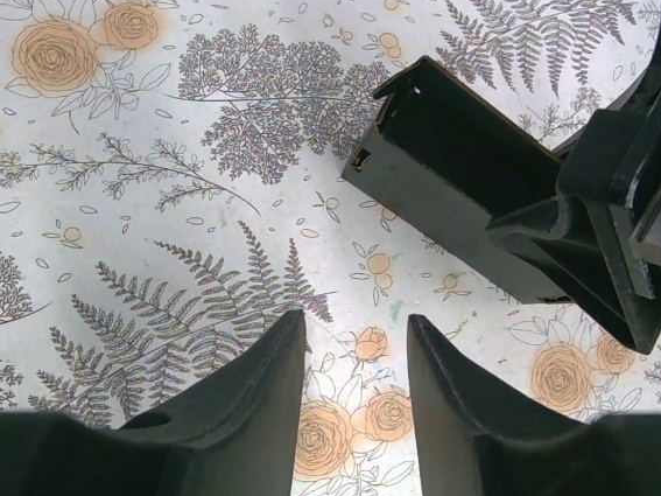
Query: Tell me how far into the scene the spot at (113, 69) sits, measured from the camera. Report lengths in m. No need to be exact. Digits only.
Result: 0.27
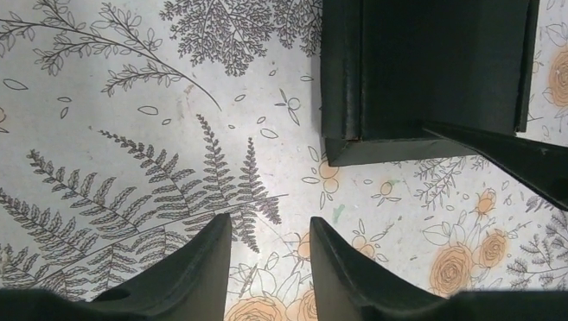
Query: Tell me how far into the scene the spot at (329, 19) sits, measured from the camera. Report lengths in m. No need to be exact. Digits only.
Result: 0.19
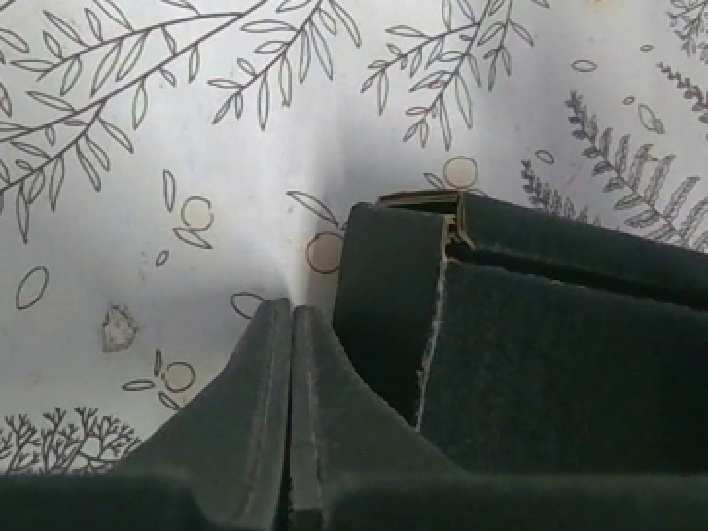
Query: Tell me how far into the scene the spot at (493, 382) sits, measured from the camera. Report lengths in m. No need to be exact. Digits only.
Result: 0.14
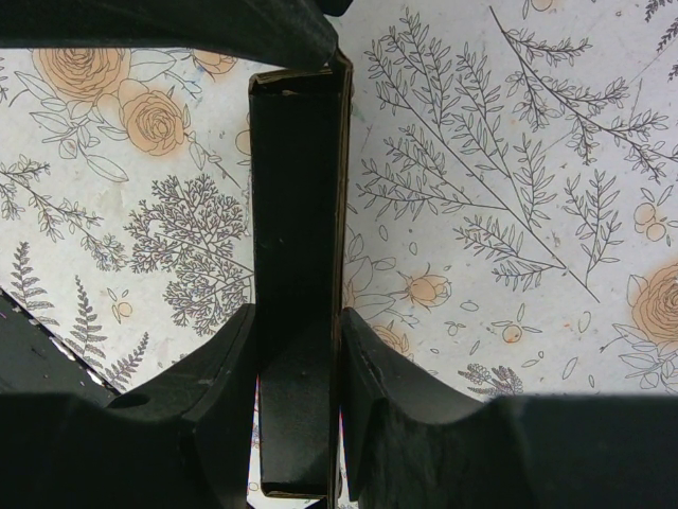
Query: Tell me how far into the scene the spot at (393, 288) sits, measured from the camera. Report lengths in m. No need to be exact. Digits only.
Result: 0.22
